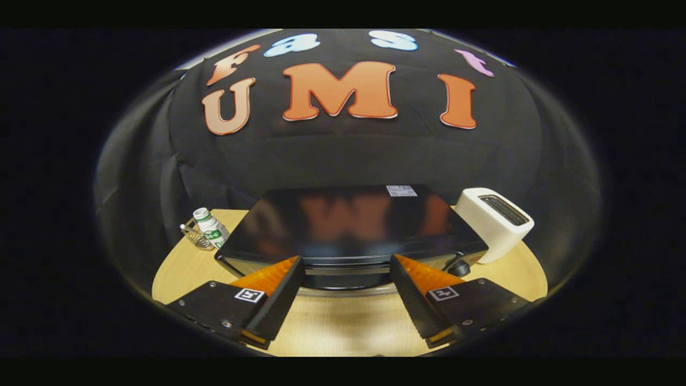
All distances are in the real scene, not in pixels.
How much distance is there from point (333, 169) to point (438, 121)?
370 mm

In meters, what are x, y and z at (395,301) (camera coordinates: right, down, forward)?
(0.092, 0.223, 0.277)

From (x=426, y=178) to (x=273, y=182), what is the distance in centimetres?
51.9

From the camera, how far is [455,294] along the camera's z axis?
0.218ft

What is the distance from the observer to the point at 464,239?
0.190m

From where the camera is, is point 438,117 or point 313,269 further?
point 438,117

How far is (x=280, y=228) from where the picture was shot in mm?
229

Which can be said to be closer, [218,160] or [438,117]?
[438,117]

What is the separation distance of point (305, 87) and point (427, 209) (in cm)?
47.4

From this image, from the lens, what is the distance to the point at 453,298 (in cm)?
6.3

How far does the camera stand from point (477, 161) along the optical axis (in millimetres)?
483

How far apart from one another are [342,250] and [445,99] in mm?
540

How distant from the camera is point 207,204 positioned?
660 millimetres

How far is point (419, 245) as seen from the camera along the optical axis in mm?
193

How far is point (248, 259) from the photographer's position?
0.174 meters

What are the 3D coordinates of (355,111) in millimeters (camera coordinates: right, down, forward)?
(22, -282, 429)

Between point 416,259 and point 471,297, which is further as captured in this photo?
point 416,259
